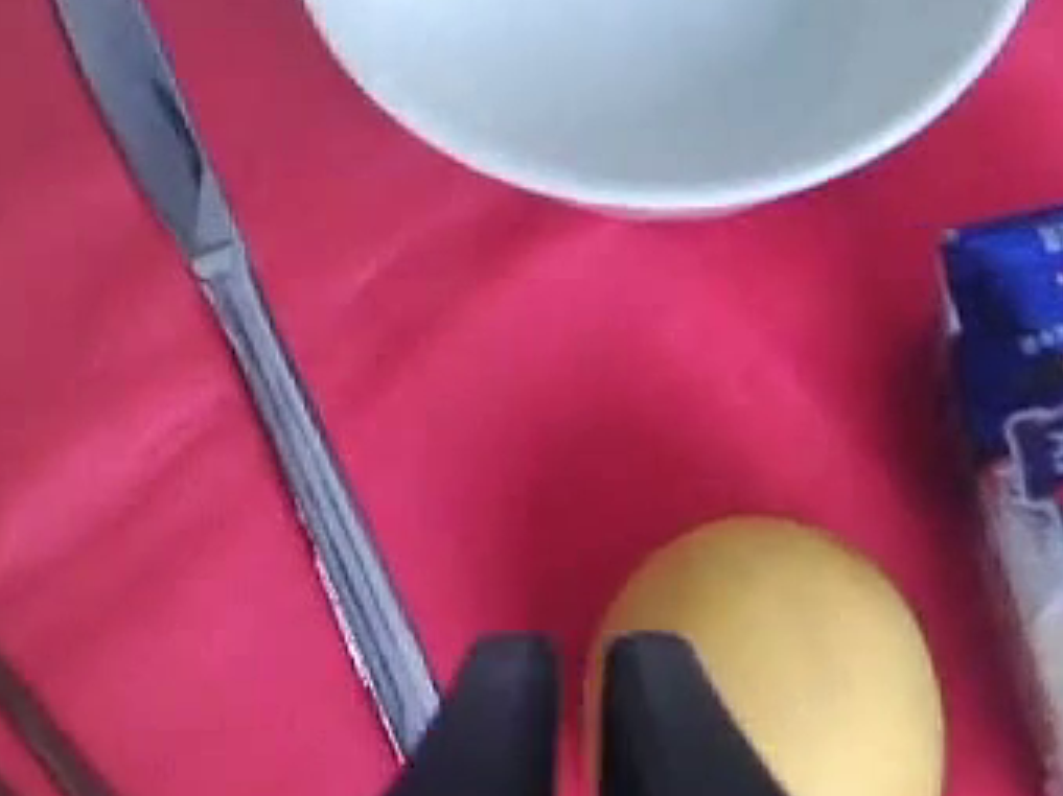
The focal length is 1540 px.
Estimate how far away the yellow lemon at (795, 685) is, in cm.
22.1
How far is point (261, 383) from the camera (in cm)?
28.4
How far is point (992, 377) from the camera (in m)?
0.243
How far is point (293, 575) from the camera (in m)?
0.271
